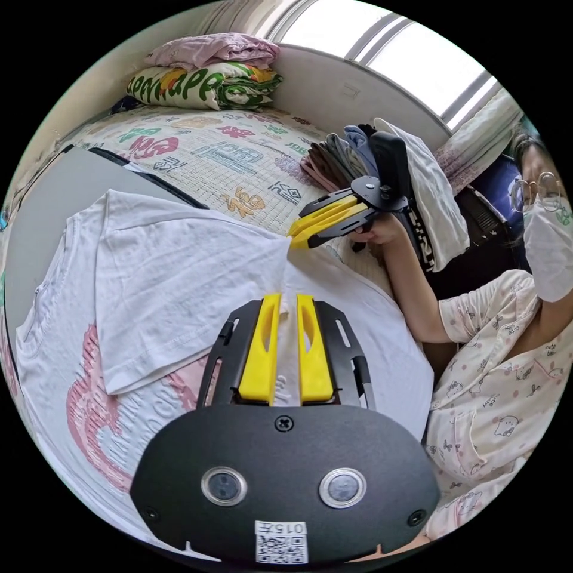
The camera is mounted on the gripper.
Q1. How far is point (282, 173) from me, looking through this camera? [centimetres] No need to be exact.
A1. Estimated at 58cm.

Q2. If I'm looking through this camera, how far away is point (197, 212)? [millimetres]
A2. Its depth is about 343mm.

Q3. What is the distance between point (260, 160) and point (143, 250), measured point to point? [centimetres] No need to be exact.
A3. They're about 58cm apart.

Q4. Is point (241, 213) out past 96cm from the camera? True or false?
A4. False.

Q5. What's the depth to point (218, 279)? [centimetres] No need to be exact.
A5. It's roughly 30cm from the lens.

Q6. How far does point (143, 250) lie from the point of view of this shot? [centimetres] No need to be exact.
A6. Approximately 27cm.

